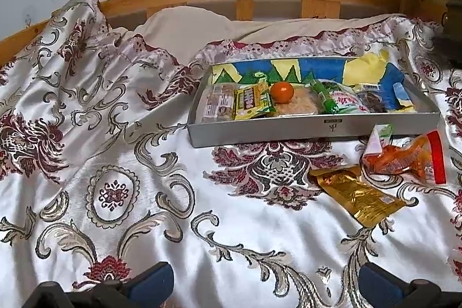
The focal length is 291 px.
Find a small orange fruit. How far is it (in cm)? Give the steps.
Pixel: (282, 92)
Endpoints: (269, 93), (294, 93)
Size in the image = 294 − 269 = 25 px
True size ≈ 3.5 cm
Distance from the camera = focal length × true size ÷ size in the image = 291 × 3.5 ÷ 25 = 40.7 cm
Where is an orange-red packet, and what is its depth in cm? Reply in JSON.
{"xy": [409, 158], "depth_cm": 31.1}
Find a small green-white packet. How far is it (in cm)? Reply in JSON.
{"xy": [382, 134], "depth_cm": 35.8}
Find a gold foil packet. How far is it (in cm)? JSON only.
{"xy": [358, 195], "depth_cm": 30.6}
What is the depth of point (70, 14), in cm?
46.9
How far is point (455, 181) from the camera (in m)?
0.307
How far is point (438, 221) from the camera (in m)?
0.269
